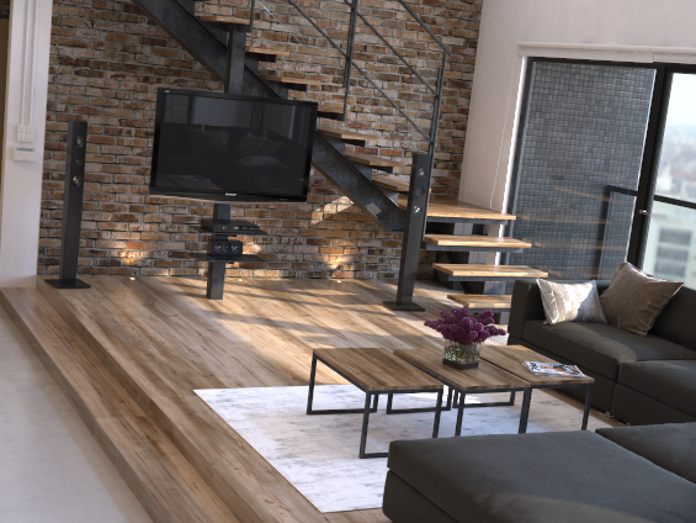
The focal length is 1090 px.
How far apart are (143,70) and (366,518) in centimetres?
494

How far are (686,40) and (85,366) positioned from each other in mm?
4448

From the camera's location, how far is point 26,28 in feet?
25.8

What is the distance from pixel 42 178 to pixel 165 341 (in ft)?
6.96

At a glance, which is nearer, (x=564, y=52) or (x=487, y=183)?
(x=564, y=52)

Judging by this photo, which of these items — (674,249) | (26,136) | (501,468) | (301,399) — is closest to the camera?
(501,468)

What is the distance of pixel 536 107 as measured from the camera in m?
8.92

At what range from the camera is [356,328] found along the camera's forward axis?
301 inches

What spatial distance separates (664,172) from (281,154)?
2705 mm

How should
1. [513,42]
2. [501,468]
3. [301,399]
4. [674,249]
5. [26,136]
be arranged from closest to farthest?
[501,468] < [301,399] < [674,249] < [26,136] < [513,42]

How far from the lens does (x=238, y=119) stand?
7724 millimetres

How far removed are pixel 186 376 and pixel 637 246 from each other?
352 cm

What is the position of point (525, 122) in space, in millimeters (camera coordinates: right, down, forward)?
(1464, -1143, 9045)

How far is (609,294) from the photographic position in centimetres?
692

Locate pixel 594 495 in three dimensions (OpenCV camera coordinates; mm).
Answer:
(868, 823, 3850)

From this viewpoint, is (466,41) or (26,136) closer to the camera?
(26,136)

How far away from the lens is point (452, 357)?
548 centimetres

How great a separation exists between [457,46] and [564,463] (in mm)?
5960

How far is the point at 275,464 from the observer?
4847mm

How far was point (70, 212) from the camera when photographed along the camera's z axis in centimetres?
788

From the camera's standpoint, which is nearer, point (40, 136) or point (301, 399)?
point (301, 399)

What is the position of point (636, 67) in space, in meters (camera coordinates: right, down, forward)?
(2.06, -1.39, 7.85)

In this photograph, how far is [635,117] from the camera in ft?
25.8
